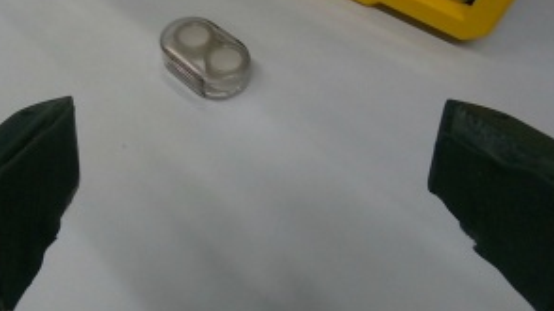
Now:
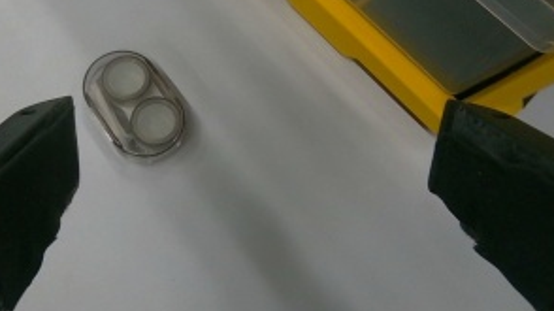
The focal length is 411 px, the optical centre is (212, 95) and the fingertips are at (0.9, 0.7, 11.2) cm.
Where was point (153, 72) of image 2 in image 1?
[215, 28]
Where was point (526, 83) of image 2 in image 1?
out of view
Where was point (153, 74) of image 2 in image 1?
[215, 30]
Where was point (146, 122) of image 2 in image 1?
[218, 60]
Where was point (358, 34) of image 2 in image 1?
out of view
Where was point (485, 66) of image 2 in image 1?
out of view
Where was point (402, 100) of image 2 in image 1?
[425, 22]
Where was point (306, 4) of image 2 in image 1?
out of view
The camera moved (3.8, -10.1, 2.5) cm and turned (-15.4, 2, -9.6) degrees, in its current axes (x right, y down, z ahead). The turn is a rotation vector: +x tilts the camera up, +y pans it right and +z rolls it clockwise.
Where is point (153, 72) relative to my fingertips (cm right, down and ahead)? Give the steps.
Match in image 1: (215, 28)
Lens distortion: small
Without the rotation = (215, 28) rotated by (15.4, -2, 9.6) degrees = (222, -93)
Disparity in y = -93 - 72 = -165 px
Pixels from centre = -93 - 95 = -188 px
Depth = (focal length × move down - pixels from centre × move ahead) / disparity = (411 × (-10.1) - (-188) × 2.5) / (-165) = (-4151.1 - (-470)) / (-165) = -3681.1 / (-165) = 22.3 cm
Right of the camera = (x - centre x) × depth / focal length = (153 - 212) × 22.3 / 411 = -3.2 cm
Down from the camera = (y - centre y) × depth / focal length = (72 - 95) × 22.3 / 411 = -1.2 cm
From the fingertips = (right, down, depth) - fingertips = (-3.2, -1.2, 22.3) - (0.9, 0.7, 11.2) = (-4.1, -1.9, 11.1) cm
Between the fingers? no
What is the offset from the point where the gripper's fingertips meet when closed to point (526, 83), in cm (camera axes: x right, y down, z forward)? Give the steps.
Match in image 1: out of view, so can't triangulate
Depth by eye ≈ 17.1 cm
Right of the camera = (x - centre x) × depth / focal length = (526 - 212) × 17.1 / 411 = 13.1 cm
Down from the camera = (y - centre y) × depth / focal length = (83 - 95) × 17.1 / 411 = -0.5 cm
From the fingertips = (right, down, depth) - fingertips = (13.1, -0.5, 17.1) - (0.9, 0.7, 11.2) = (12.2, -1.2, 5.9) cm
Between the fingers? no
